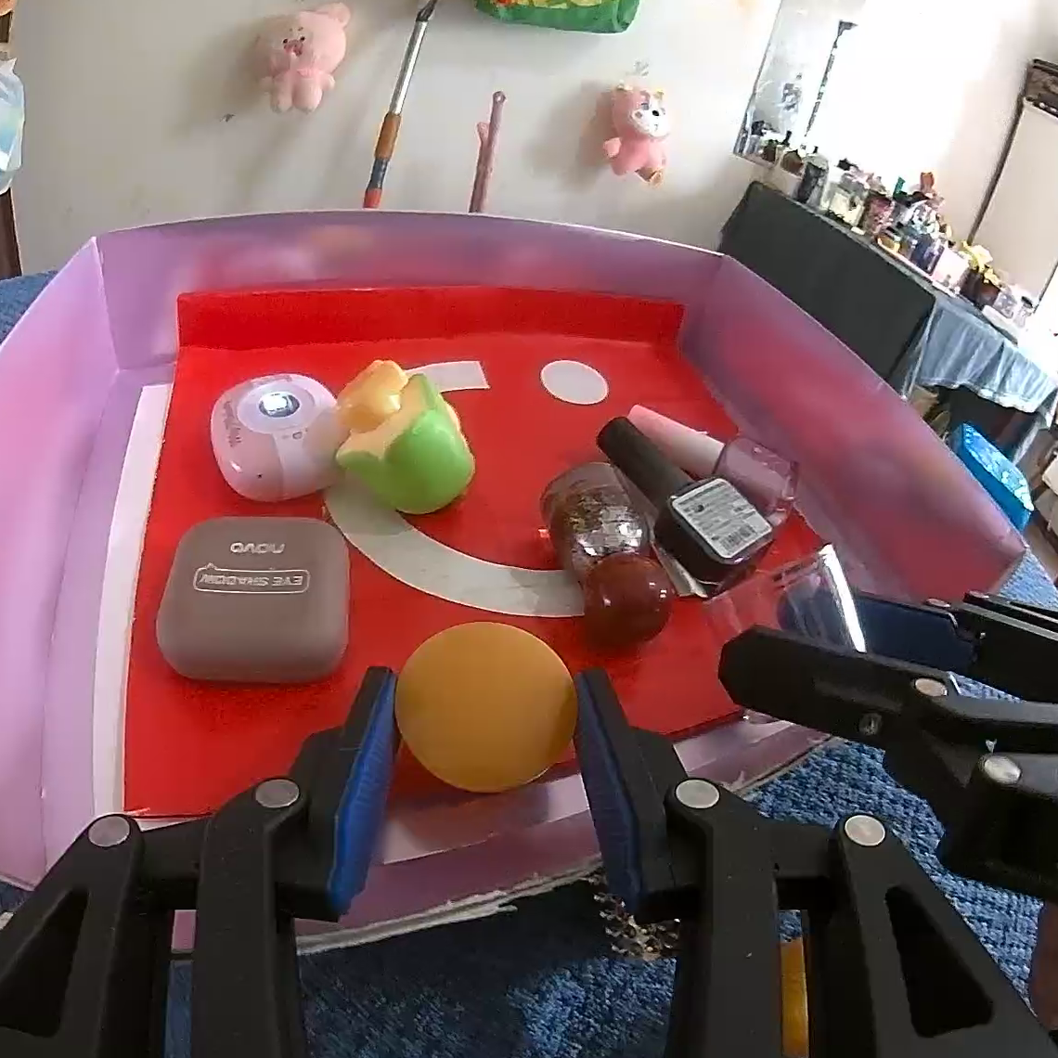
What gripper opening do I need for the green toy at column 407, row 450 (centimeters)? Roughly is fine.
My estimate is 5 cm.
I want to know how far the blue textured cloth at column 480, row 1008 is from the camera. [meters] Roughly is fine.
Maybe 0.09 m.
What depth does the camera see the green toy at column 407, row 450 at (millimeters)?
About 160 mm from the camera.
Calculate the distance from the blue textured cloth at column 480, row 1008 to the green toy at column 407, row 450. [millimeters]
About 145 mm apart.
